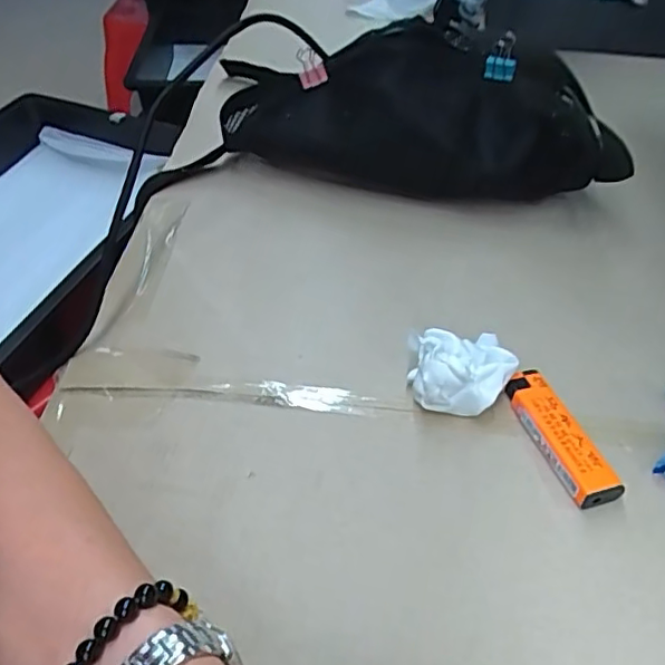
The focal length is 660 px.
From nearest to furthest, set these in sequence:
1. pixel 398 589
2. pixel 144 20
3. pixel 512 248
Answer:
pixel 398 589, pixel 512 248, pixel 144 20

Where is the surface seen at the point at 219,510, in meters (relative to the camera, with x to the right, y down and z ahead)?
(-0.054, 0.085, 0.316)

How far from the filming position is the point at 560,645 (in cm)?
27.4

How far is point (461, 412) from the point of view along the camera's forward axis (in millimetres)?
350

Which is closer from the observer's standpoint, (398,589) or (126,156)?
(398,589)

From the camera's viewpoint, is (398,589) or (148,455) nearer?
(398,589)

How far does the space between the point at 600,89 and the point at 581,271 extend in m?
0.337

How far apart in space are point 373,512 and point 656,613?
0.129 metres

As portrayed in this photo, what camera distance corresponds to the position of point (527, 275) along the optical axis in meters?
0.465

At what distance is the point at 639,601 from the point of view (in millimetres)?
289

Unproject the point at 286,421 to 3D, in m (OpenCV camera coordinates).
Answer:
(-0.025, 0.047, 0.351)

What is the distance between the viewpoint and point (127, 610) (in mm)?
222

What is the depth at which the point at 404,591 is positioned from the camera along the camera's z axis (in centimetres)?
28.7

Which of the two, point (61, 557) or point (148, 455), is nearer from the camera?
point (61, 557)

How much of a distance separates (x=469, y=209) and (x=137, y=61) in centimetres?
67.8

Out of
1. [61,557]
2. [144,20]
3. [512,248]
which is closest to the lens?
[61,557]

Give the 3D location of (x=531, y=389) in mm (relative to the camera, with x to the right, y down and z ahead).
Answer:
(106, 31, 353)

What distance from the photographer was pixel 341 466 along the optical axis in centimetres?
32.9

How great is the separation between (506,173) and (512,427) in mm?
215

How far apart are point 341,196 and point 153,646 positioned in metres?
0.364

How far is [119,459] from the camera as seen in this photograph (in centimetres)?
33.3

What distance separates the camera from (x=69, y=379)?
0.375 metres

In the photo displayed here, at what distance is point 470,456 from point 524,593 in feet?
0.231
